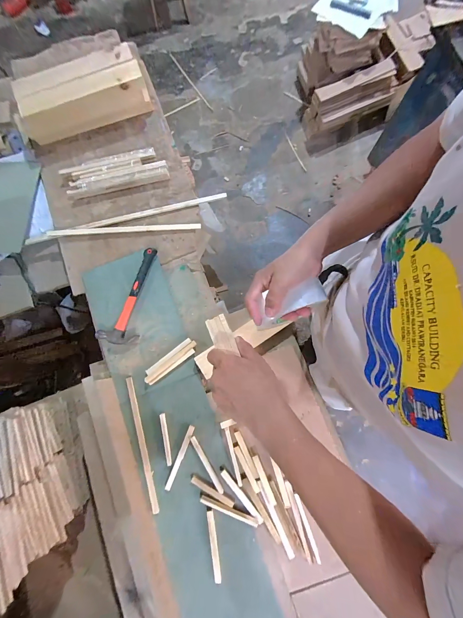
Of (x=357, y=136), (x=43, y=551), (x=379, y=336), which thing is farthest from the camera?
(x=357, y=136)

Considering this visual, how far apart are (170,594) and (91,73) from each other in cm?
127.2

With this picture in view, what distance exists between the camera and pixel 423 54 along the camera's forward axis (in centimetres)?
130.9

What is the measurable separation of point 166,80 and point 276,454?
8.103 feet

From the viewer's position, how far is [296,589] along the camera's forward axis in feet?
1.718

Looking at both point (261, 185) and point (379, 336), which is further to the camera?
point (261, 185)

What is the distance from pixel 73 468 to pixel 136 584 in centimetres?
27.6

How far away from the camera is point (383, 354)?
266mm

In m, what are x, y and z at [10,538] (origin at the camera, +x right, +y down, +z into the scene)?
(-0.384, 0.398, 0.426)

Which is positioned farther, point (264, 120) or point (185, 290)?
point (264, 120)

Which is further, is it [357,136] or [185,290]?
[357,136]

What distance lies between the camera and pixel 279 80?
1.661m

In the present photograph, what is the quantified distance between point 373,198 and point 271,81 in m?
1.942

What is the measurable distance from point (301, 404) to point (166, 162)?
29.97 inches

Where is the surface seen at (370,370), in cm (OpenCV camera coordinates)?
(16.0, 7.1, 28.3)

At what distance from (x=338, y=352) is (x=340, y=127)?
1.660 meters

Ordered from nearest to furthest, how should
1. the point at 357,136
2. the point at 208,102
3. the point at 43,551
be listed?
the point at 43,551 < the point at 357,136 < the point at 208,102

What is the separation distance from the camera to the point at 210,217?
1.160m

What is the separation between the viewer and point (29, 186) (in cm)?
77.6

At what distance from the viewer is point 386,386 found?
0.256 metres

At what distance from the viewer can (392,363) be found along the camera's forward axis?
0.818 ft

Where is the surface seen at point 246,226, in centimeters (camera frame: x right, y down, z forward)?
(9.1, -51.1, 151.2)

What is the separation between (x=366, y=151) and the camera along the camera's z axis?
1537mm
